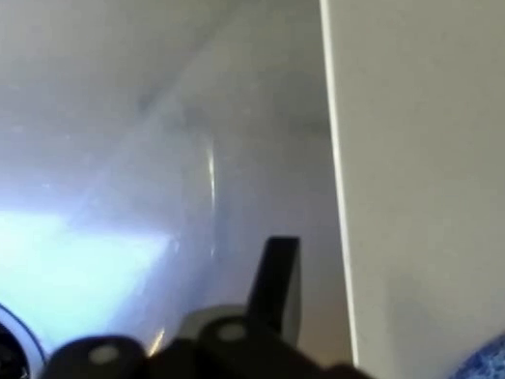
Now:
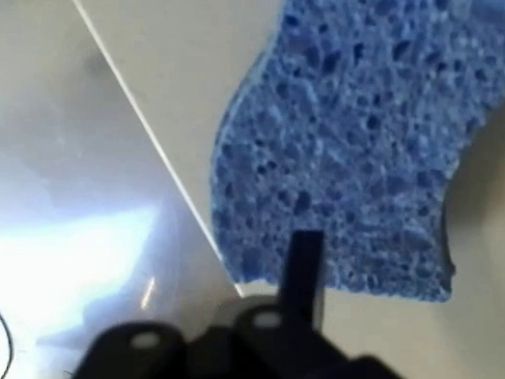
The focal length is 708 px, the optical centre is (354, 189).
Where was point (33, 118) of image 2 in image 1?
[156, 215]
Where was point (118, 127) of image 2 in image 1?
[228, 244]
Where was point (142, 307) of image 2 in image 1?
out of view
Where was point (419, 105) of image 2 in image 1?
out of view
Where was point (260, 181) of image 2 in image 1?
out of view
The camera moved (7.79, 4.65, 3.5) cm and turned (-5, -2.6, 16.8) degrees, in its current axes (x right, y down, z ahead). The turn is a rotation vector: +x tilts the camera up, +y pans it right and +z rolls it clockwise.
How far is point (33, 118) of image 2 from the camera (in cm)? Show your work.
Match in image 1: (156, 215)
Lens distortion: small
Without the rotation = (156, 215) rotated by (5, 2.6, -16.8) degrees = (197, 205)
Shift in x = 197 - 33 = 164 px
Pixels from centre = 197 - 354 = -157 px
Depth = (focal length * move right - pixels from centre * move ahead) / shift = (708 * 7.79 - (-157) * 3.5) / 164 = (5515.32 - (-549.5)) / 164 = 6064.82 / 164 = 37.0 cm
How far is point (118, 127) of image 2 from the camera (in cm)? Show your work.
Match in image 1: (228, 244)
Lens distortion: small
Without the rotation = (228, 244) rotated by (5, 2.6, -16.8) degrees = (273, 212)
Shift in x = 273 - 118 = 155 px
Pixels from centre = 273 - 354 = -81 px
Depth = (focal length * move right - pixels from centre * move ahead) / shift = (708 * 7.79 - (-81) * 3.5) / 155 = (5515.32 - (-283.5)) / 155 = 5798.82 / 155 = 37.4 cm
